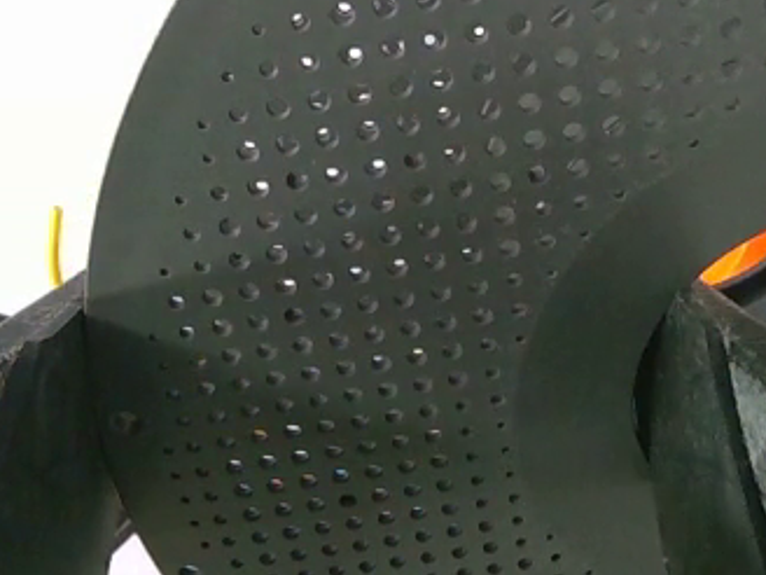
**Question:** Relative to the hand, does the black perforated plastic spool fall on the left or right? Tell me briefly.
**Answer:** Going by the photo, right.

